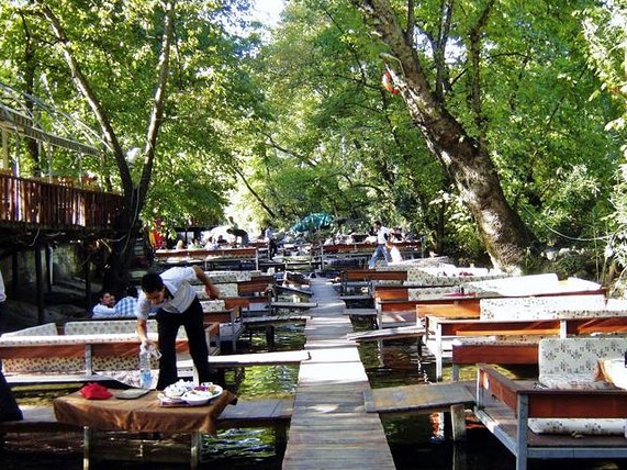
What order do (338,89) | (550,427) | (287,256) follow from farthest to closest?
(287,256) → (338,89) → (550,427)

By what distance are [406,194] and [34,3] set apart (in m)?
14.5

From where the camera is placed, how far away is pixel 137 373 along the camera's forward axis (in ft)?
29.8

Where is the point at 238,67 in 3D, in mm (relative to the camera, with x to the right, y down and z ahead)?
(-2573, -5774, 26521)

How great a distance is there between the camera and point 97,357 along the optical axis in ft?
29.9

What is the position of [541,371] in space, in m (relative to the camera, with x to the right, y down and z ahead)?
(2.15, 1.29, 7.18)

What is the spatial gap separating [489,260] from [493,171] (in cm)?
1229

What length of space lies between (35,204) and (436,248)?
1527 centimetres

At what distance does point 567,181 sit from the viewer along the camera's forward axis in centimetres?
1954

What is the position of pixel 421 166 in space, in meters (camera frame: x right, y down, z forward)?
(3.52, -2.25, 25.03)

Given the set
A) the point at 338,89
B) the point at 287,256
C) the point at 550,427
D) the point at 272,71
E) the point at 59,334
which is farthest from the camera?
the point at 287,256

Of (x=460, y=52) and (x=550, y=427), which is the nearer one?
(x=550, y=427)

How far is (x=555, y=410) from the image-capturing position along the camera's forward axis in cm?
557

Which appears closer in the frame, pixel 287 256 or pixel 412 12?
pixel 412 12

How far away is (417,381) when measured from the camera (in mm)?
11225

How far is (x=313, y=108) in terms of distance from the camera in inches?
1344

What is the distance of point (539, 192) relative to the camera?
20753 mm

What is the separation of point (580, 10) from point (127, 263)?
14.3m

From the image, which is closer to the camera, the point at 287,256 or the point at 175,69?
the point at 175,69

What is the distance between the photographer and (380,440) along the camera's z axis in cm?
669

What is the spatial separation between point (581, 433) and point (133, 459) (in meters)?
4.46

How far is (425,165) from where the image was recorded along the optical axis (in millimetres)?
25026

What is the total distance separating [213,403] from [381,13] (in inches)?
327
